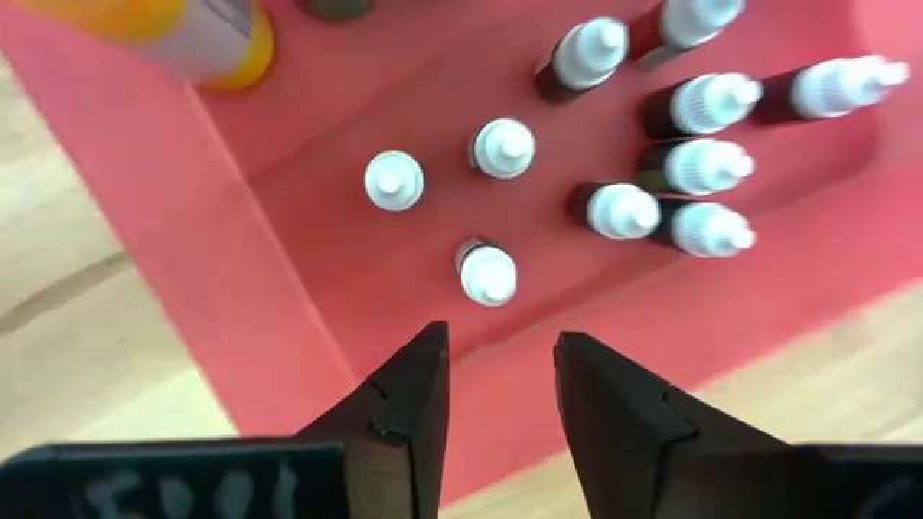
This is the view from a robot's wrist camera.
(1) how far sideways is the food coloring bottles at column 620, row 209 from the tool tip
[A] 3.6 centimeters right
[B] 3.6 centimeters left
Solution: A
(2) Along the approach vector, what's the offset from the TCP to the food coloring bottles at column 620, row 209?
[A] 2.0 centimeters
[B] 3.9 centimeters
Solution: B
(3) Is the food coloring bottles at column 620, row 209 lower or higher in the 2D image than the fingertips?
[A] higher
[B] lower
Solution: A
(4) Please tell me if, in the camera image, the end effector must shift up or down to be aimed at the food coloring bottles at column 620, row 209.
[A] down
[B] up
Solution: B
